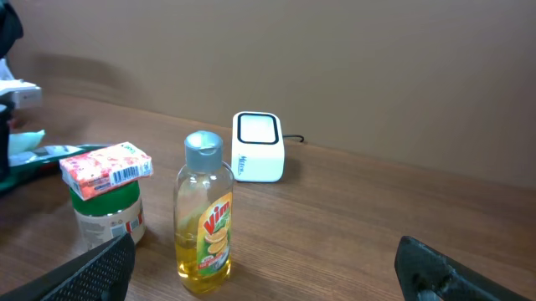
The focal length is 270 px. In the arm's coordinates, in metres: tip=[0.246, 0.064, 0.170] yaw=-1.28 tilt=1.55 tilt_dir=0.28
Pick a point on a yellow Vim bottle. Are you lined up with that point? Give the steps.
Yellow Vim bottle: pixel (205, 219)
Going straight down, the gripper lands: below the image
Error right in the image ≈ -0.044 m
Error up in the image ≈ 0.115 m
Image right, in the arm's axes = (cos(yaw), sin(yaw)) = (cos(-1.28), sin(-1.28)) = (0.287, -0.958)
Image up, in the arm's axes = (-sin(yaw), cos(yaw)) = (0.958, 0.287)
Move = error right · image right + error up · image up = -0.044 · (0.287, -0.958) + 0.115 · (0.958, 0.287) = (0.098, 0.075) m
New position = tip + move = (0.246, 0.064) + (0.098, 0.075) = (0.344, 0.139) m
Distance to move = √(0.098² + 0.075²) = 0.123 m
Lined up (within 0.02 m)? 0.123 ≥ 0.02, so no
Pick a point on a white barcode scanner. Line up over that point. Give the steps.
White barcode scanner: pixel (257, 146)
Going straight down, the gripper lands: below the image
Error right in the image ≈ -0.002 m
Error up in the image ≈ 0.344 m
Image right, in the arm's axes = (cos(yaw), sin(yaw)) = (cos(-1.28), sin(-1.28)) = (0.287, -0.958)
Image up, in the arm's axes = (-sin(yaw), cos(yaw)) = (0.958, 0.287)
Move = error right · image right + error up · image up = -0.002 · (0.287, -0.958) + 0.344 · (0.958, 0.287) = (0.329, 0.101) m
New position = tip + move = (0.246, 0.064) + (0.329, 0.101) = (0.575, 0.165) m
Distance to move = √(0.329² + 0.101²) = 0.344 m
Lined up before moving (within 0.02 m)? 0.344 ≥ 0.02, so no
